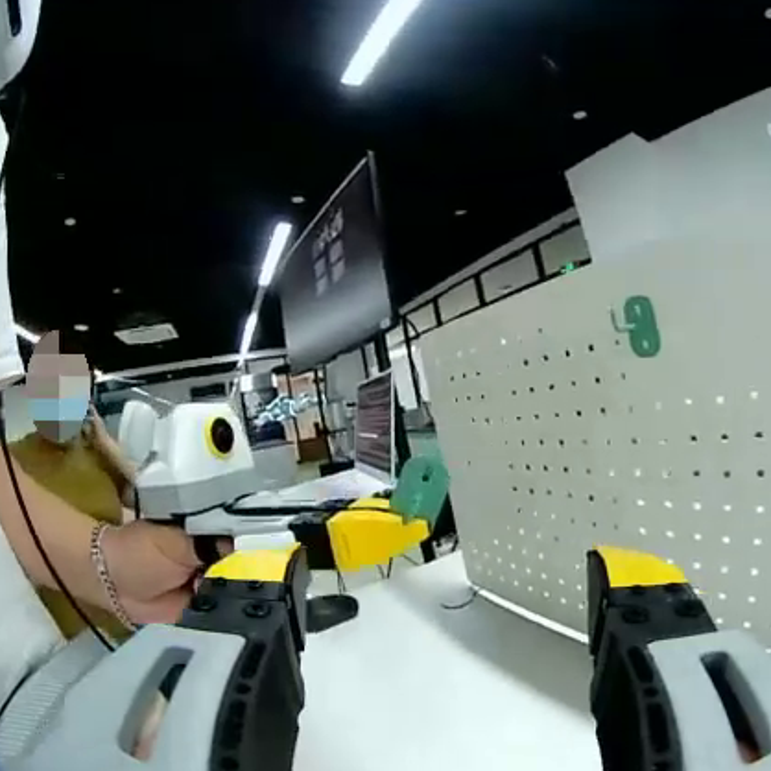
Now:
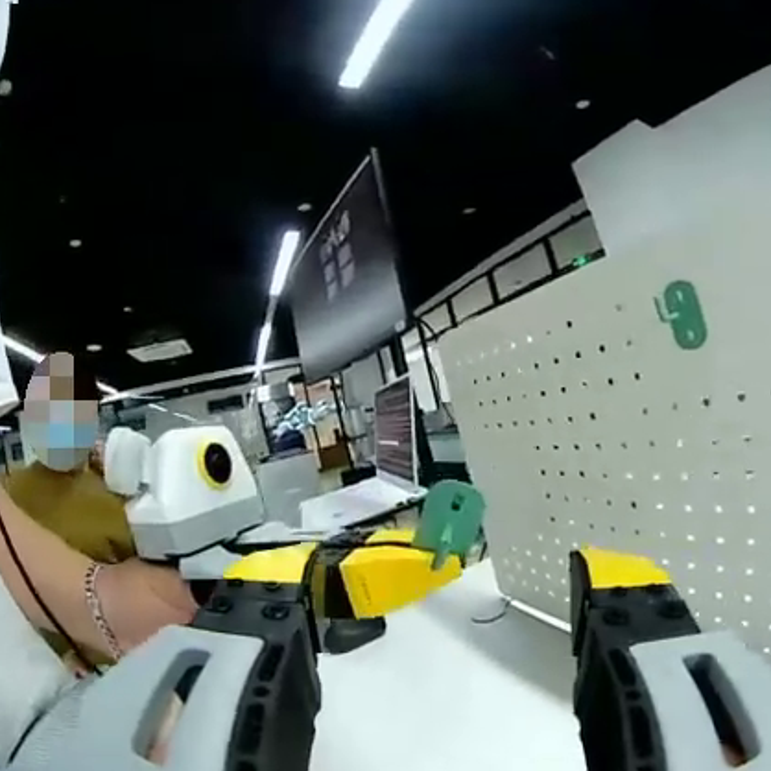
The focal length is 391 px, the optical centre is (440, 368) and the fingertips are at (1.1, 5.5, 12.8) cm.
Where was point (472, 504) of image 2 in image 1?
[439, 475]
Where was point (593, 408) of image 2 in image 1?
[559, 409]
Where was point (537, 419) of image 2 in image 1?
[507, 417]
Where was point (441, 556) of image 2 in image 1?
[410, 516]
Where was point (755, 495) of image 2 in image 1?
[733, 494]
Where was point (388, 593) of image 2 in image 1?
[365, 549]
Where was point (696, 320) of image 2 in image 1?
[651, 331]
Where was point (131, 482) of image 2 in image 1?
[143, 449]
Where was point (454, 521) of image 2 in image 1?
[424, 490]
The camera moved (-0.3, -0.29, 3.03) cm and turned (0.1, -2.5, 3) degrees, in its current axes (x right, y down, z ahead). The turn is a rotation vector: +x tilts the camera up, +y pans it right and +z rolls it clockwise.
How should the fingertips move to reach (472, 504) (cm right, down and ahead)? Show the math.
Match in image 1: (439, 475)
Lens distortion: small
With the camera's turn undone = (439, 475) rotated by (-0.1, 2.5, -3) degrees = (462, 475)
Disparity in y = 475 - 504 = -29 px
Pixels from centre = 475 - 368 = 107 px
Depth = (focal length * move down - pixels from centre * move ahead) / disparity = (391 * (-0.29) - 107 * 3.03) / (-29) = (-113.39 - 324.21) / (-29) = -437.6 / (-29) = 15.1 cm
Right of the camera ≈ 1.3 cm
Down from the camera ≈ 5.5 cm
Offset = (right, down, depth) - fingertips = (1.3, 5.5, 15.1) - (1.1, 5.5, 12.8) = (0.2, 0.0, 2.3) cm
Between the fingers? no
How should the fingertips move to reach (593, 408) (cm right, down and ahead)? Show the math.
Match in image 1: (559, 409)
Lens distortion: too large to triangulate
Depth by eye ≈ 30.1 cm
Right of the camera ≈ 12.4 cm
Down from the camera ≈ 3.3 cm
Offset = (right, down, depth) - fingertips = (12.4, 3.3, 30.1) - (1.1, 5.5, 12.8) = (11.3, -2.2, 17.3) cm
Between the fingers? no
